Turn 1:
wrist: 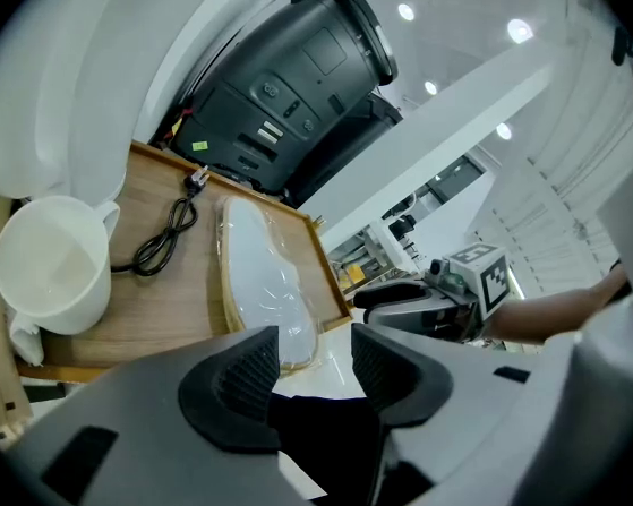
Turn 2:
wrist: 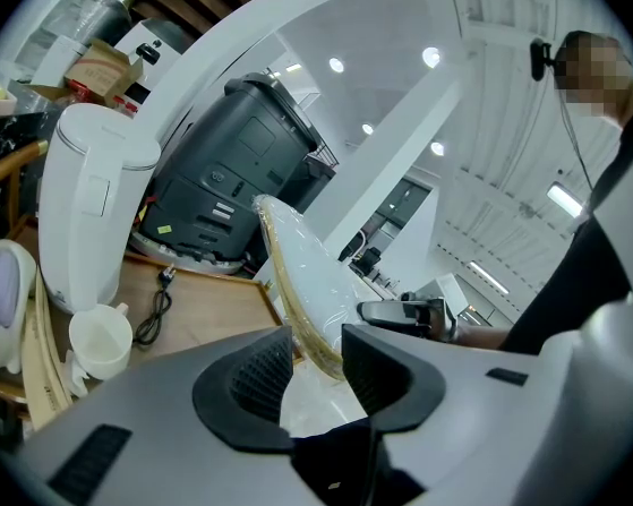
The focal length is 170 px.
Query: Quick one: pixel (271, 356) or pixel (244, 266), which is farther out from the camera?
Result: Pixel (244, 266)
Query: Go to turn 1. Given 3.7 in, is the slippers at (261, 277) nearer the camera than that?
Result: No
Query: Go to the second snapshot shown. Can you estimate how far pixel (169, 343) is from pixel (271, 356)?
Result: 11.5 in
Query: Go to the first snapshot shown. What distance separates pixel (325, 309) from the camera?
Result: 13.1 in
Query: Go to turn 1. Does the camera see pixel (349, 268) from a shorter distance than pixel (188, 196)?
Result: No
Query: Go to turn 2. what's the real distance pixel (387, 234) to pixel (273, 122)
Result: 238.5 in
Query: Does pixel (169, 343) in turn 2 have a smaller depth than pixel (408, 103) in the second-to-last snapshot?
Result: Yes
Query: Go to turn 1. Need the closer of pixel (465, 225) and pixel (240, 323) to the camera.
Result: Pixel (240, 323)
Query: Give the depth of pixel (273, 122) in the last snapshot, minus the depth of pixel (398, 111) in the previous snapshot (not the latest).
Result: -5.5 in
